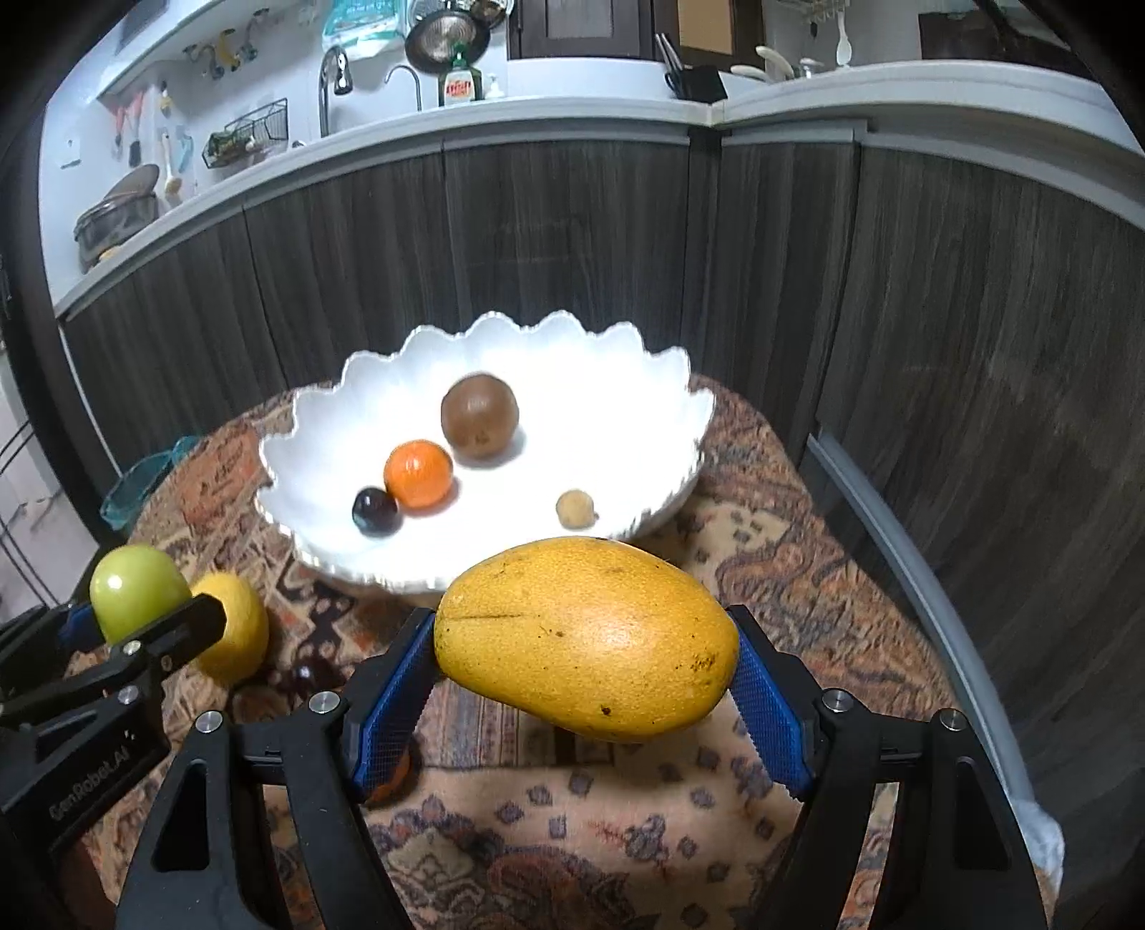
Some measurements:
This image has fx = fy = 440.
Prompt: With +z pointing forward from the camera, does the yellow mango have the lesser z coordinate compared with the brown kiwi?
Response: yes

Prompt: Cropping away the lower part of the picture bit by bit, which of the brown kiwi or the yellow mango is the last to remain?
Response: the brown kiwi

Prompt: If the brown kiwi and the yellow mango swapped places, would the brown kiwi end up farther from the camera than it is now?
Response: no

